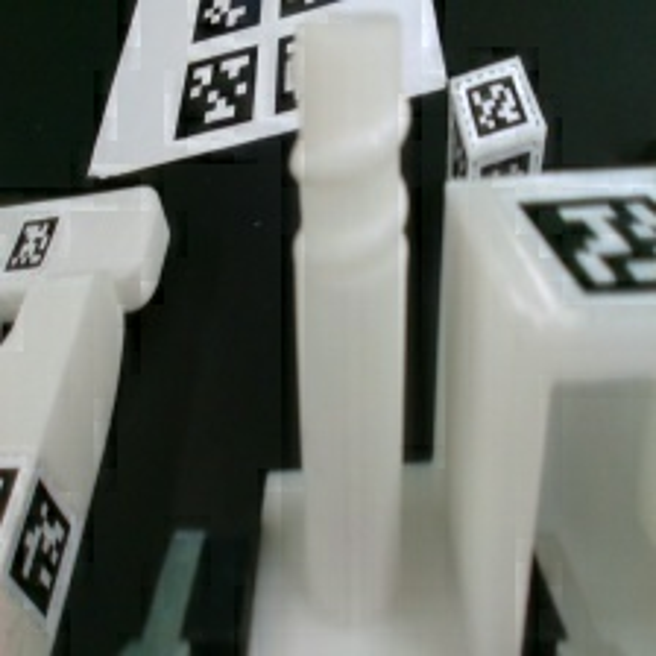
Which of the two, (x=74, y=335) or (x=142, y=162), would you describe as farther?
(x=142, y=162)

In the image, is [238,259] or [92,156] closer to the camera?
[238,259]

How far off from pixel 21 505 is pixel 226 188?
0.128m

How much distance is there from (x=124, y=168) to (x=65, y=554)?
140 millimetres

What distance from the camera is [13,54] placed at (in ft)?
1.157

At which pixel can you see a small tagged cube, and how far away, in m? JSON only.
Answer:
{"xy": [493, 112], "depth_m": 0.184}

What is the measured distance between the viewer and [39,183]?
0.908ft

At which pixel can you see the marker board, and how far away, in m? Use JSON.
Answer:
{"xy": [250, 74], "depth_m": 0.284}

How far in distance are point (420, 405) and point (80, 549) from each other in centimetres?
13.2

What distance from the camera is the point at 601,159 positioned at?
20.9cm

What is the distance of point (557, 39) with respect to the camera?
0.249 m

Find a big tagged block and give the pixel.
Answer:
(572, 323)

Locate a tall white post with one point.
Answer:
(352, 265)

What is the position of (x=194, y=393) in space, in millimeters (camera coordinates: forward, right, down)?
(196, -59, 17)

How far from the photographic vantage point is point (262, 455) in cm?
17.9

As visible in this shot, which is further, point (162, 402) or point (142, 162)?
point (142, 162)

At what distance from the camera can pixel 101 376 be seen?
0.191 m

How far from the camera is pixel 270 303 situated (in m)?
0.210

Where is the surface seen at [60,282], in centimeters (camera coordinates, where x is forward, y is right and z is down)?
(19.1, -11.2, -0.9)

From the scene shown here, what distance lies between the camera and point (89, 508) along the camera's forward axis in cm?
18.3

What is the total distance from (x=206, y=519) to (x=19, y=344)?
0.277ft
